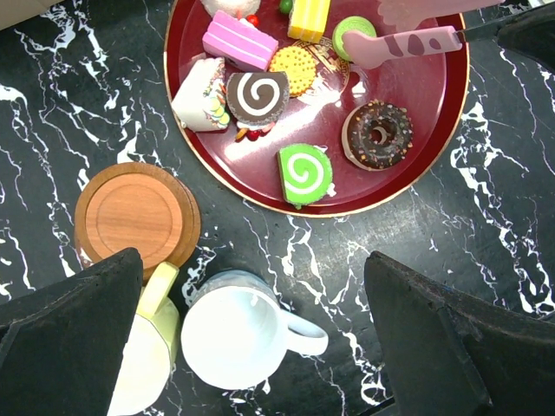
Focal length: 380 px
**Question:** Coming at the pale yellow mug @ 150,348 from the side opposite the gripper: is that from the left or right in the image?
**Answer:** left

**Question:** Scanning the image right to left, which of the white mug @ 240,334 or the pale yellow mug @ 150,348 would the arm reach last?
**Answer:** the pale yellow mug

